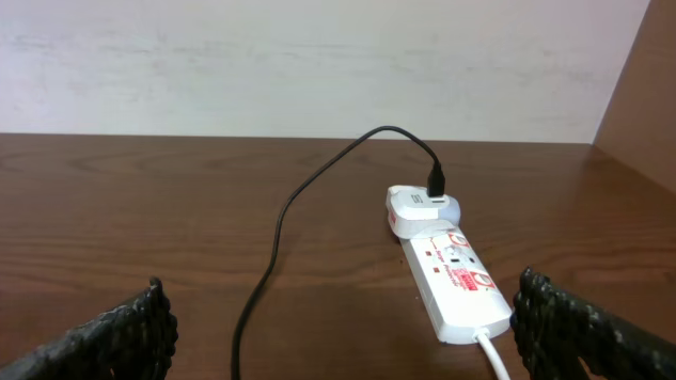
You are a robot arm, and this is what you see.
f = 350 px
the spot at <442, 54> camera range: 22 in.
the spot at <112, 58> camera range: 20 in.
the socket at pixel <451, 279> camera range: 12 in.
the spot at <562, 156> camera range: 24 in.
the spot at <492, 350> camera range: 10 in.
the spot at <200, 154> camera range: 21 in.
